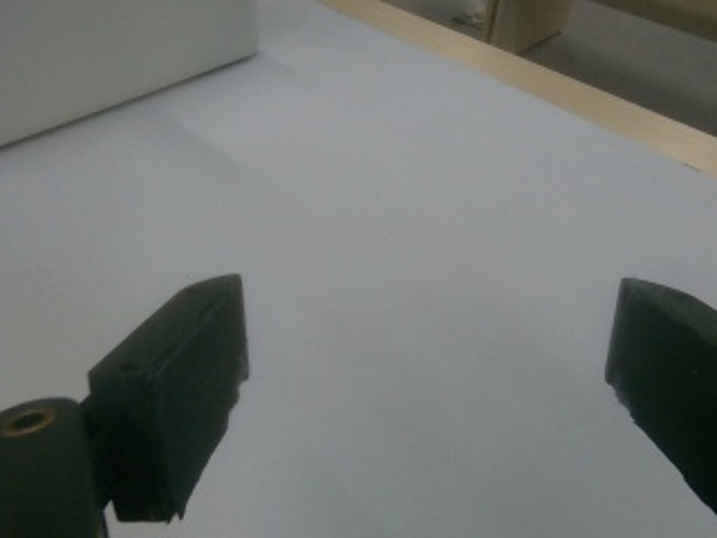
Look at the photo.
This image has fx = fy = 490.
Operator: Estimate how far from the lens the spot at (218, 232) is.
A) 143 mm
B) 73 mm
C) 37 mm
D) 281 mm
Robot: D) 281 mm
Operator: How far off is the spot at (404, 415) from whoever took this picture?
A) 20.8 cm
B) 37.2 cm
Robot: A) 20.8 cm
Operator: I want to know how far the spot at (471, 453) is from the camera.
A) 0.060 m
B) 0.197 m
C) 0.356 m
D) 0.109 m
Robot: B) 0.197 m
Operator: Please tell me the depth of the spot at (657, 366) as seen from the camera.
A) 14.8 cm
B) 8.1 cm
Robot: B) 8.1 cm
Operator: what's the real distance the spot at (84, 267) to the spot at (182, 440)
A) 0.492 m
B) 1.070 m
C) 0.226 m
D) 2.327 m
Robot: C) 0.226 m
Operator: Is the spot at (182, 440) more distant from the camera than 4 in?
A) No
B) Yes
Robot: A) No
